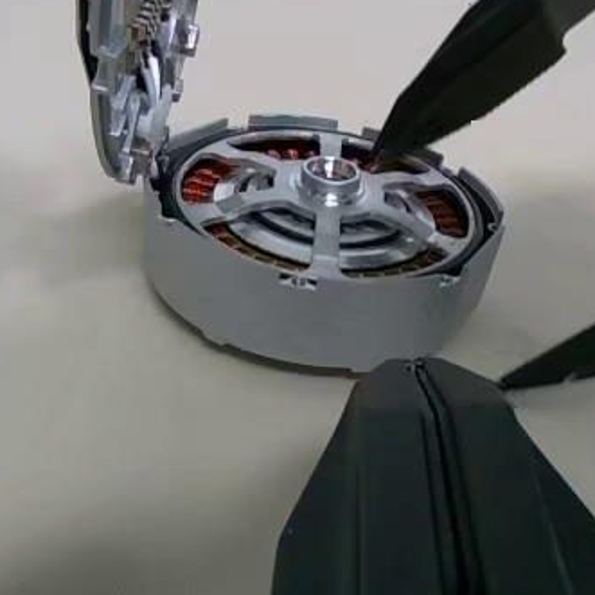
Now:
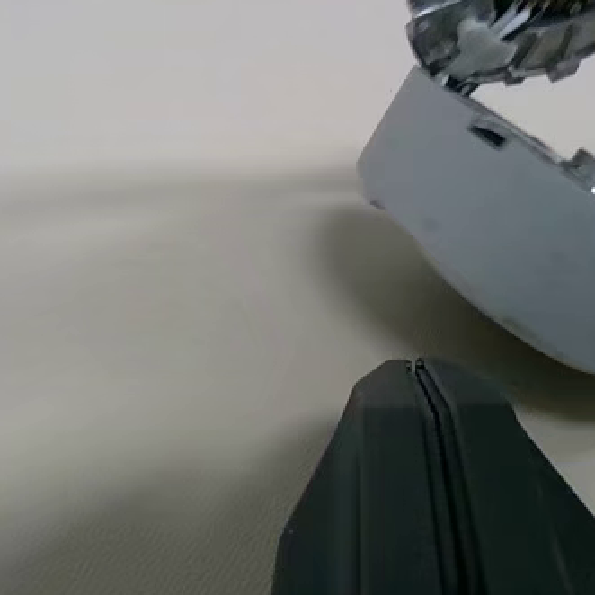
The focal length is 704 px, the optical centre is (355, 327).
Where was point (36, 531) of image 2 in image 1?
[72, 577]
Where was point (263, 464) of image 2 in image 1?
[272, 507]
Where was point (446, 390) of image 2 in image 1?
on the gripper
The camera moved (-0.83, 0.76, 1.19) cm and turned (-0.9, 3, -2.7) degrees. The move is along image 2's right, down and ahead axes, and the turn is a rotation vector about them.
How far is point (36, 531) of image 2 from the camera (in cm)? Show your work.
Match in image 1: (72, 577)
Lens distortion: small
Without the rotation = (72, 577) rotated by (0.9, -3, 2.7) degrees = (18, 556)
Disparity in y = 556 − 531 = 25 px
Pixels from centre = 556 − 327 = 229 px
Depth = (focal length × move down − pixels from centre × move ahead) / disparity = (704 × 0.76 − 229 × 1.19) / 25 = (535.04 − 272.51) / 25 = 262.53 / 25 = 10.5 cm
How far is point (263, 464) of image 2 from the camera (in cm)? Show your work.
Match in image 1: (272, 507)
Lens distortion: small
Without the rotation = (272, 507) rotated by (0.9, -3, 2.7) degrees = (227, 492)
Disparity in x = 227 − 263 = -36 px
Pixels from centre = 227 − 355 = -128 px
Depth = (focal length × move right − pixels from centre × move ahead) / disparity = (704 × (-0.83) − (-128) × 1.19) / (-36) = (-584.32 − (-152.32)) / (-36) = -432 / (-36) = 12.0 cm
